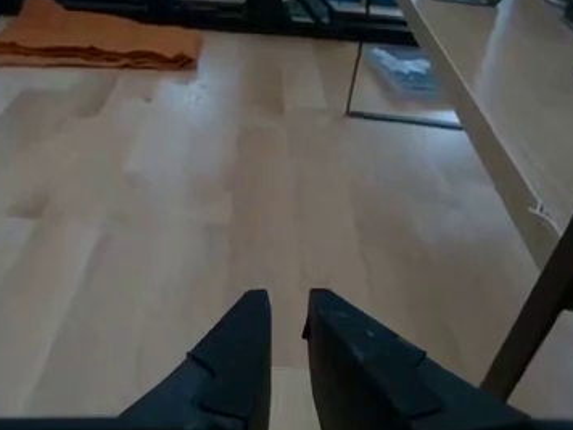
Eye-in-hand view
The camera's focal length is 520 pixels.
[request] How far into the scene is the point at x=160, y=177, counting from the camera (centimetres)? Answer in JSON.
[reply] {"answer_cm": 39.6}
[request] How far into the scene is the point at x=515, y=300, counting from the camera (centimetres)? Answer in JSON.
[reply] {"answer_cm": 33.4}
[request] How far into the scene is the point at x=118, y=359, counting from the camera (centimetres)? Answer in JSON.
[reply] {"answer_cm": 25.6}
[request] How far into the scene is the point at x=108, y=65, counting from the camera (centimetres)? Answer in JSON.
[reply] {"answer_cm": 56.4}
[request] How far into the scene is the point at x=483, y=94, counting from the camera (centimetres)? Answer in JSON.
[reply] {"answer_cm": 20.1}
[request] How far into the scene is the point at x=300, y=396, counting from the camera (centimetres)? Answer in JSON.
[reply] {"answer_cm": 25.4}
